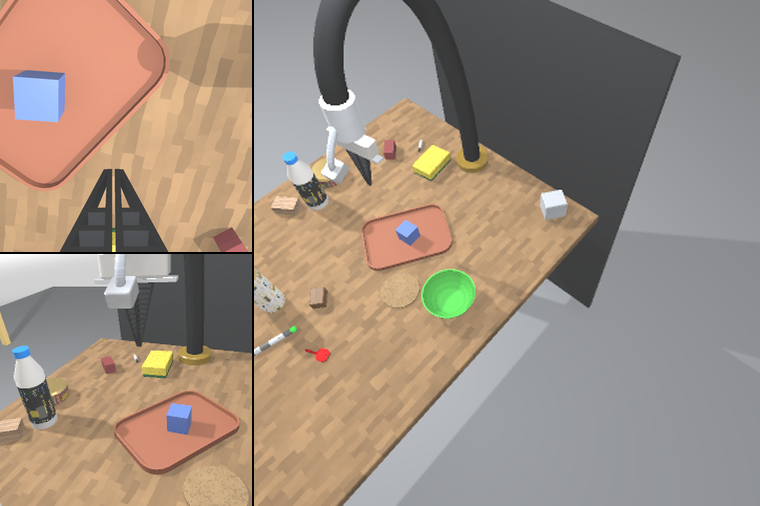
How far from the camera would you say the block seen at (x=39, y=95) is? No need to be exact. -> The range from the camera to the block seen at (x=39, y=95) is 22 cm.
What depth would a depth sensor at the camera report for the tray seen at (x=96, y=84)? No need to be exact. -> The camera sees the tray seen at (x=96, y=84) at a depth of 26 cm.
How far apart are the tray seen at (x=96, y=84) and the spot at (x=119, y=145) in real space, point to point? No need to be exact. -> The tray seen at (x=96, y=84) and the spot at (x=119, y=145) sit about 7 cm from each other.
